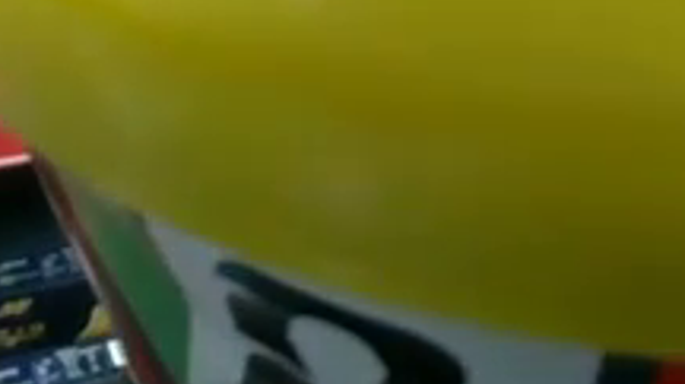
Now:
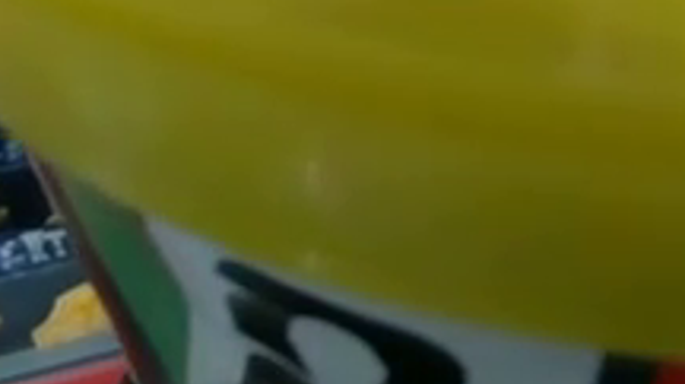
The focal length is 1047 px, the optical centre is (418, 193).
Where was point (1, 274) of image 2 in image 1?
out of view
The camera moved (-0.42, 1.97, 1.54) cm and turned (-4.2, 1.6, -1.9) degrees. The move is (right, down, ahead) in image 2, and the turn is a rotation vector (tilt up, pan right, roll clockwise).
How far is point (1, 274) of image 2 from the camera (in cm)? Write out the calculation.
Match in image 1: out of view, so can't triangulate
Depth by eye ≈ 65.5 cm
